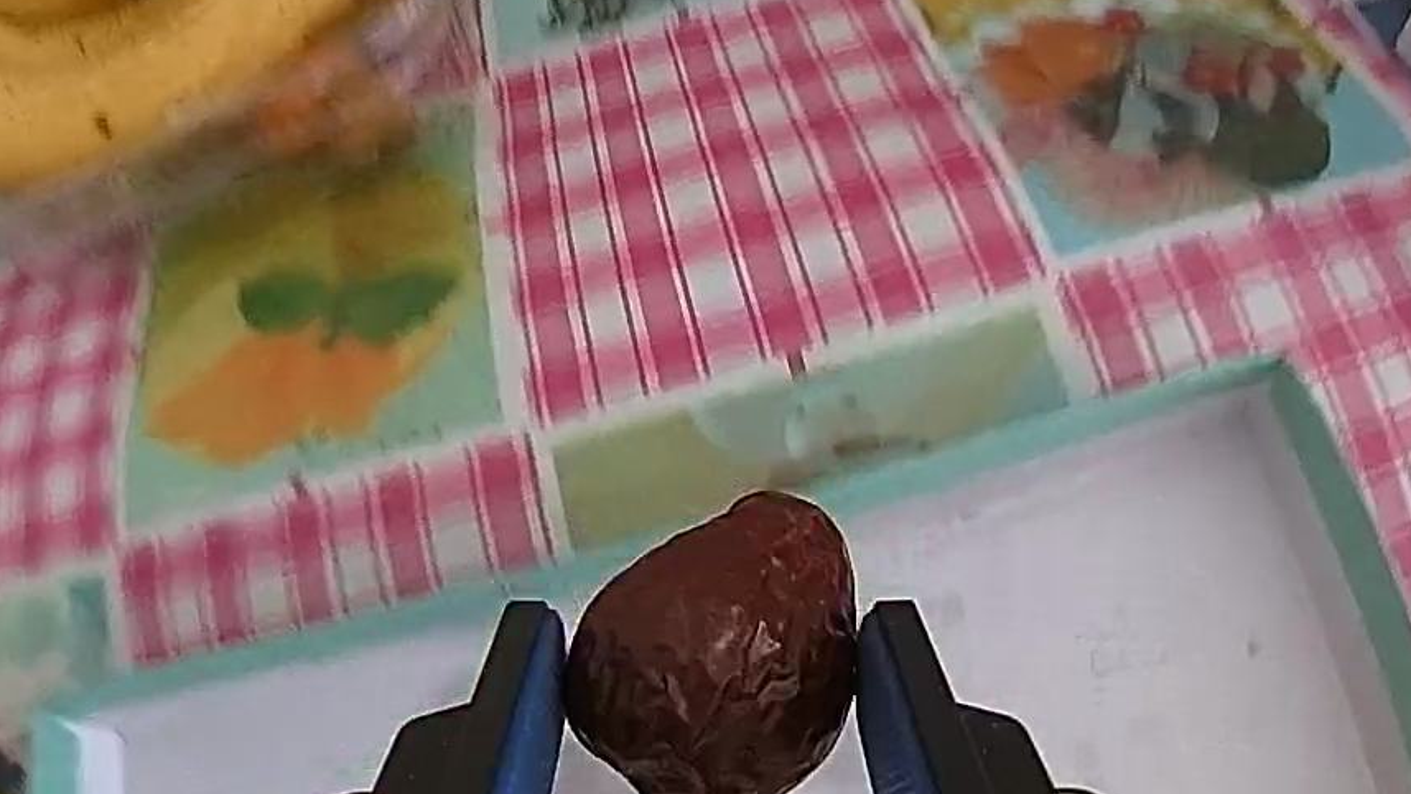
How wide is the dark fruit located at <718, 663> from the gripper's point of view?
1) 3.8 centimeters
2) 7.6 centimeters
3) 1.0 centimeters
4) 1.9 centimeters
1

